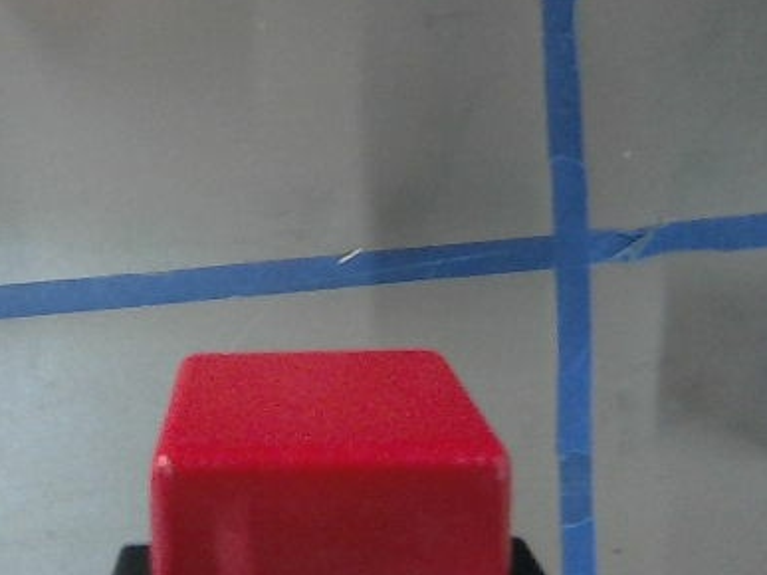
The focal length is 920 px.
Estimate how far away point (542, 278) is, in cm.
26.8
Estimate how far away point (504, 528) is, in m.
0.129
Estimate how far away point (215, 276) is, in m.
0.268
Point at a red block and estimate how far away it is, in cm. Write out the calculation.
Location: (329, 486)
Edge pixels: (153, 542), (508, 542)
Size in pixels = 508 − 153 = 355 px
Actual size ≈ 5.0 cm
Depth = focal length × actual size ÷ size in pixels = 920 × 5.0 ÷ 355 = 13.0 cm
